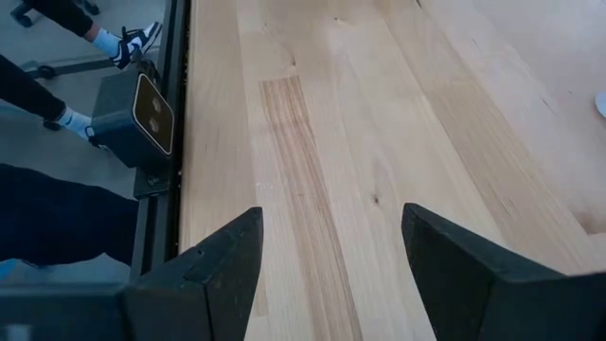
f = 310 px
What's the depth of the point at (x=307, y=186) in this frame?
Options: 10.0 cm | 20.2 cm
20.2 cm
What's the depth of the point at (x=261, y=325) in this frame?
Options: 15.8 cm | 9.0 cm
15.8 cm
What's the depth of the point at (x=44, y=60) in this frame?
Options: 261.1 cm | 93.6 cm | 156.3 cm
156.3 cm
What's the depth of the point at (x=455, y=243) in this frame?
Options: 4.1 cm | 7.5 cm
7.5 cm
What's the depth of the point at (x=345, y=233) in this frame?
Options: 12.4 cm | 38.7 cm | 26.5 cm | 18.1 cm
18.1 cm
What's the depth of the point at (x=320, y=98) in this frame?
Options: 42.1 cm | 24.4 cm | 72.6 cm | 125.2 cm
24.4 cm
